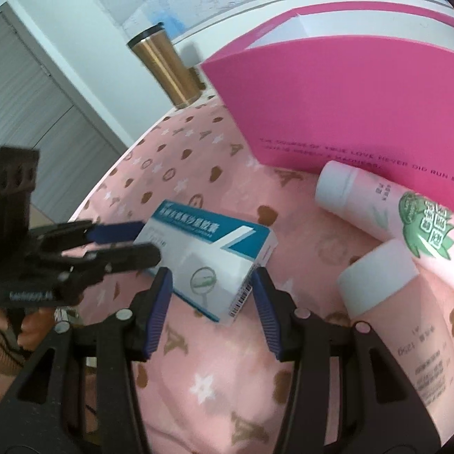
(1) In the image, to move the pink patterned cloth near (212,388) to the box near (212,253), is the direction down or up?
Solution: up
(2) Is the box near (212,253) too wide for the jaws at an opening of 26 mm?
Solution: yes
